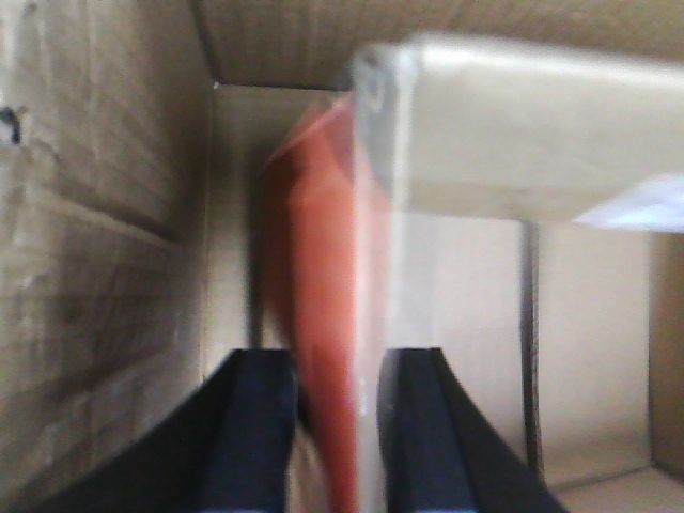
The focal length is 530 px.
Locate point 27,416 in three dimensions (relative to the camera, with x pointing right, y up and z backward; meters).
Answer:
(-0.050, -0.031, -0.088)

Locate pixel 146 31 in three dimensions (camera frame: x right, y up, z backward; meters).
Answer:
(-0.045, 0.049, -0.132)

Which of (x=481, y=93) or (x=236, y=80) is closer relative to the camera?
(x=481, y=93)

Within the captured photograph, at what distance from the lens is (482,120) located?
0.105 metres

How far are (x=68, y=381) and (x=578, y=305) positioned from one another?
26.1 centimetres

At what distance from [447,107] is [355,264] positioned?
0.111ft

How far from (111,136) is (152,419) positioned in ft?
0.295

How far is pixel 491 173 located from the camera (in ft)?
0.480

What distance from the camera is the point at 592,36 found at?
19.5 centimetres

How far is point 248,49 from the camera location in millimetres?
213

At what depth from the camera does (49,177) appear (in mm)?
88

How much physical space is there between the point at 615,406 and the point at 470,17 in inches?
9.08

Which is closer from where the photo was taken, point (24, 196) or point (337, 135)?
point (24, 196)

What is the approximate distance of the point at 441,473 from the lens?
69mm

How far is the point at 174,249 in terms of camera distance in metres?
0.173

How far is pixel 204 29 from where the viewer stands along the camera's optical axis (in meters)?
0.196

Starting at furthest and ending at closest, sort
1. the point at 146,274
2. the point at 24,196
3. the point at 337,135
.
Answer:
the point at 146,274 → the point at 337,135 → the point at 24,196
